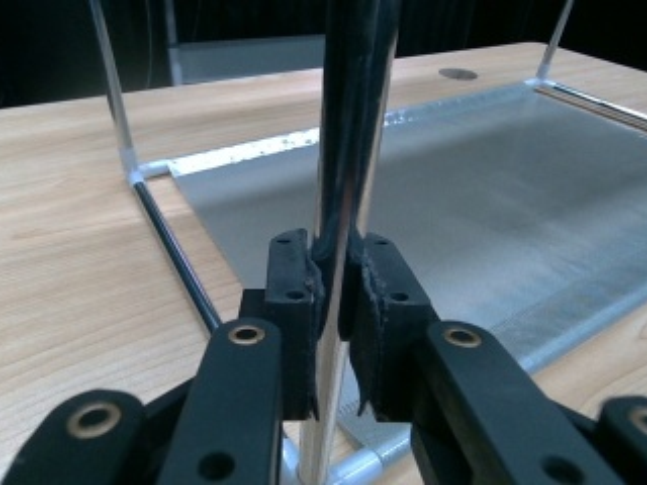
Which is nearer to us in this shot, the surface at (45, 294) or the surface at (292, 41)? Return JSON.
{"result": "surface at (45, 294)"}
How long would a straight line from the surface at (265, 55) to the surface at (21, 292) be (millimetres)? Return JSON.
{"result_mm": 1661}
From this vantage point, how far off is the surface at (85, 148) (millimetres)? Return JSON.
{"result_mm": 362}
